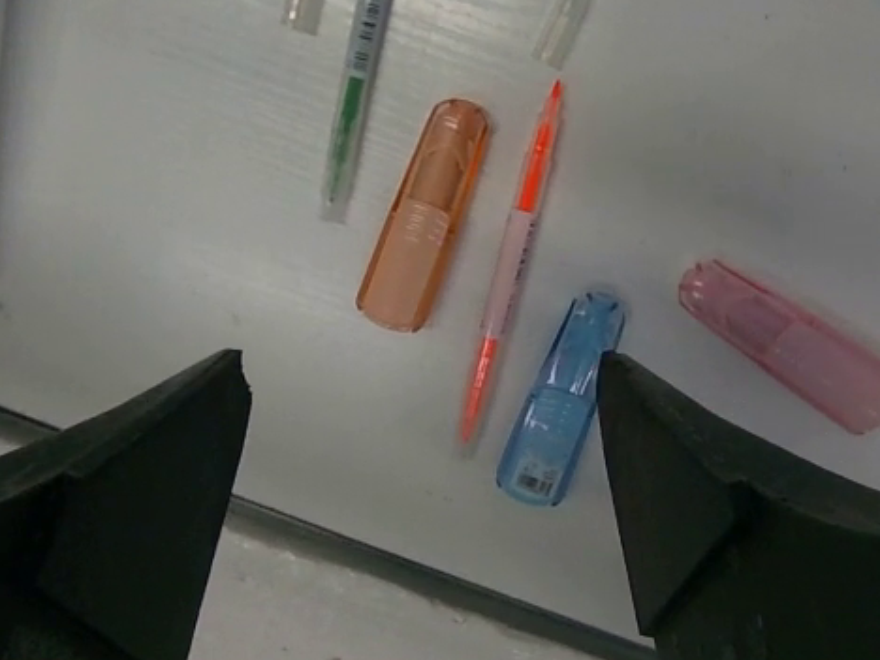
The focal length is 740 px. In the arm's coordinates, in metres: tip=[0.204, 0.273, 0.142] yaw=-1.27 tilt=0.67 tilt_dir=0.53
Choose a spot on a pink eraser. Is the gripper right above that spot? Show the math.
Pink eraser: at (822, 365)
Going straight down, the gripper lands at: (494, 257)
Gap right in the image ≈ 0.113 m
Gap up in the image ≈ -0.034 m
Image right, in the arm's axes = (cos(yaw), sin(yaw)) = (cos(-1.27), sin(-1.27)) = (0.296, -0.955)
Image up, in the arm's axes = (-sin(yaw), cos(yaw)) = (0.955, 0.296)
Move = gap right × image right + gap up × image up = 0.113 × (0.296, -0.955) + (-0.034) × (0.955, 0.296) = (0.001, -0.118) m
New position = tip + move = (0.204, 0.273) + (0.001, -0.118) = (0.205, 0.155) m
Distance to move = √(0.001² + (-0.118)²) = 0.118 m
Lined up (within 0.02 m)? 0.118 ≥ 0.02, so no
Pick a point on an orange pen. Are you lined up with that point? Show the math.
Orange pen: at (521, 220)
Going straight down, the gripper lands at: (494, 257)
Gap right in the image ≈ 0.010 m
Gap up in the image ≈ 0.014 m
Image right, in the arm's axes = (cos(yaw), sin(yaw)) = (cos(-1.27), sin(-1.27)) = (0.296, -0.955)
Image up, in the arm's axes = (-sin(yaw), cos(yaw)) = (0.955, 0.296)
Move = gap right × image right + gap up × image up = 0.010 × (0.296, -0.955) + 0.014 × (0.955, 0.296) = (0.016, -0.005) m
New position = tip + move = (0.204, 0.273) + (0.016, -0.005) = (0.220, 0.268) m
Distance to move = √(0.016² + (-0.005)²) = 0.017 m
Lined up (within 0.02 m)? 0.017 < 0.02, so yes
